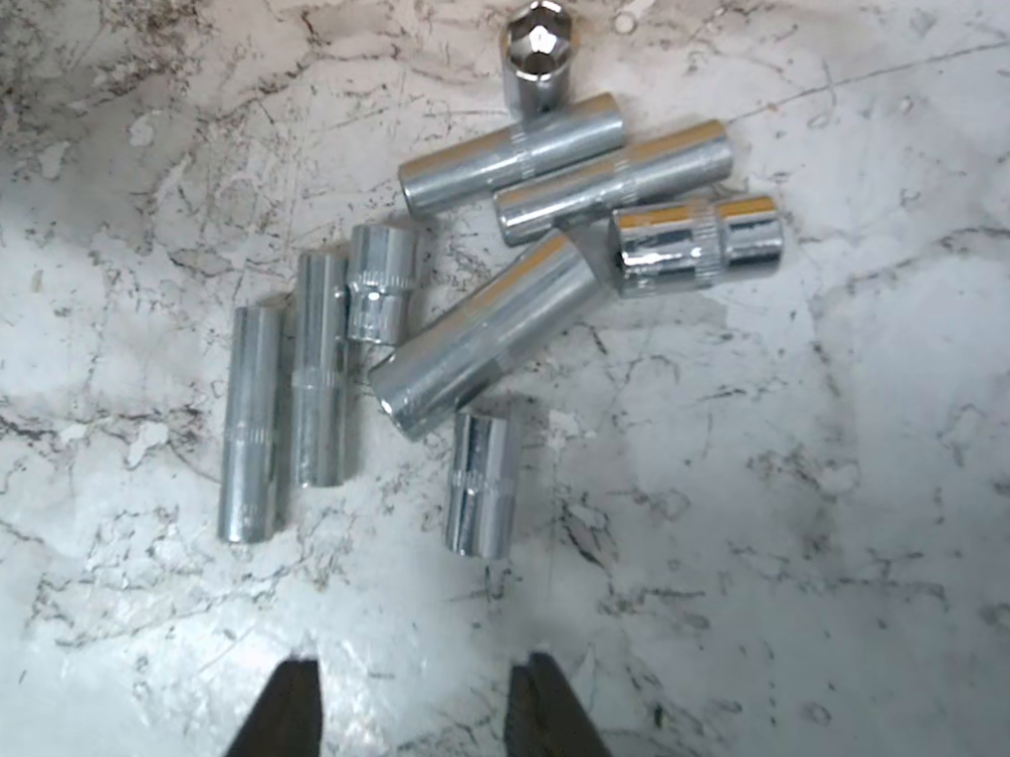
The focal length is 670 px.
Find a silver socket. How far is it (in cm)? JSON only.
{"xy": [580, 129], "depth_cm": 14.2}
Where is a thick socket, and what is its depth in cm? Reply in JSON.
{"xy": [687, 246], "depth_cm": 12.9}
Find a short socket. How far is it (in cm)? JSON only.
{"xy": [381, 279], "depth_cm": 14.2}
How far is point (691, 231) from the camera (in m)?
0.129
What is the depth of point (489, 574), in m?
0.139
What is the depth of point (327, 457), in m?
0.140
